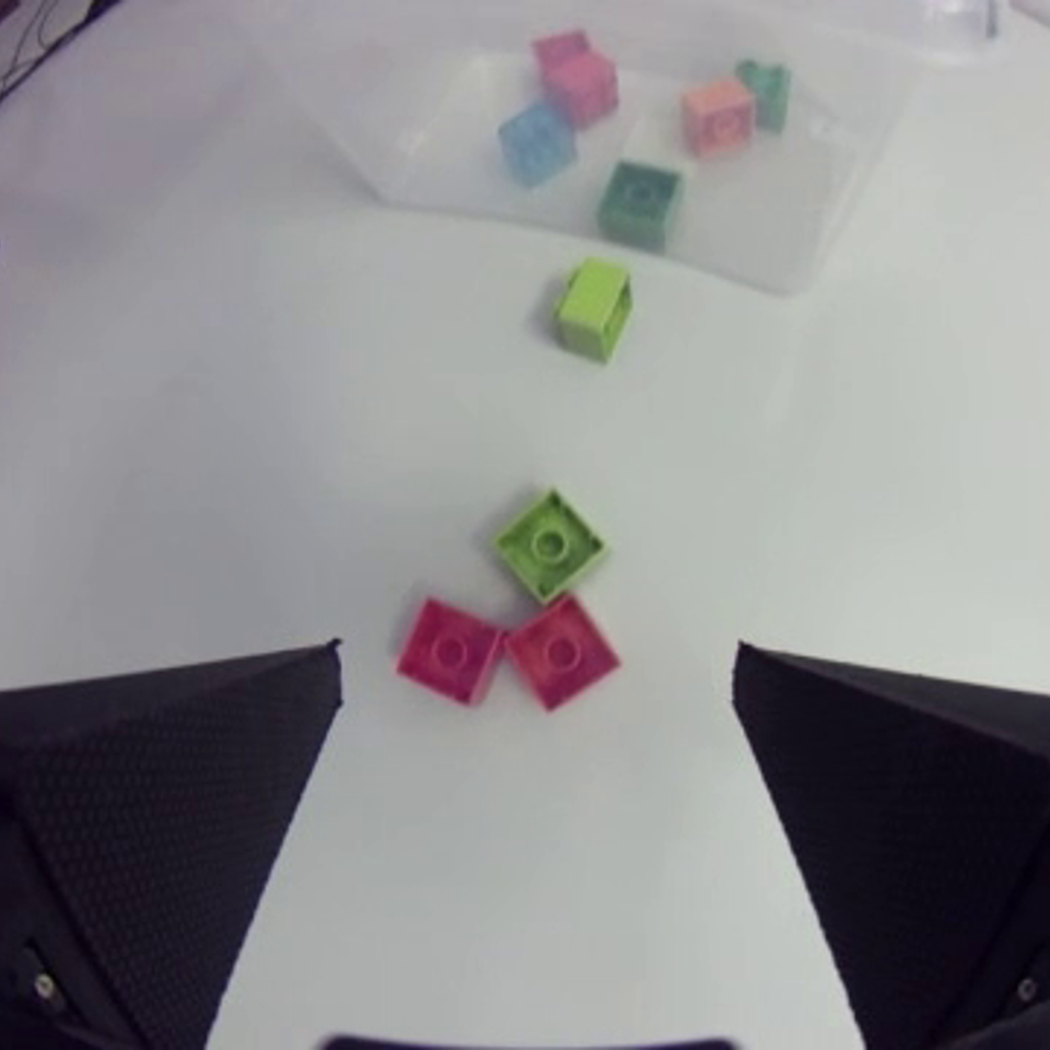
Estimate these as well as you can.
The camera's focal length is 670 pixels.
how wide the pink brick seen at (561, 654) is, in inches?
1.2

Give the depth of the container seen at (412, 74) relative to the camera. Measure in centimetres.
21.1

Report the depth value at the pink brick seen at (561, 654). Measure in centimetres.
23.6

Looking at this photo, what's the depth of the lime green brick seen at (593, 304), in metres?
0.255

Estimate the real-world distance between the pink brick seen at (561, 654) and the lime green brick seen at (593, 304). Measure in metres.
0.135

